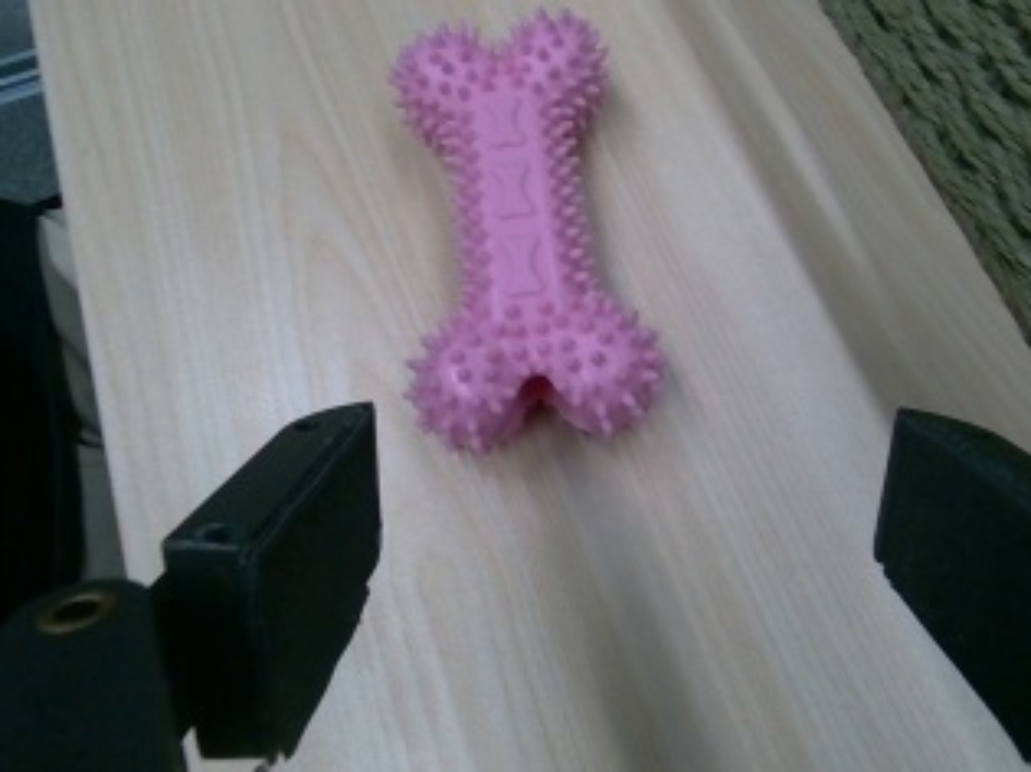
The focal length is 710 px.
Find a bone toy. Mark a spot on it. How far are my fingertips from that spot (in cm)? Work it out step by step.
Where the fingertips would meet: at (614, 433), depth: about 11.2 cm
Bone toy: at (531, 230), depth: about 16.7 cm
Forward = object depth - fingertip depth = 16.7 - 11.2 = 5.5 cm
Right of the fingertips: about -1.5 cm
Down from the fingertips: about -4.4 cm
Distance = sqrt(forward^2 + right^2 + down^2) = sqrt(5.5^2 + (-1.5)^2 + (-4.4)^2) = 7.2 cm
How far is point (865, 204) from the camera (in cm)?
19.4
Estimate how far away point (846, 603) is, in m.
0.162
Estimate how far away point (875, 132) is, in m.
0.201
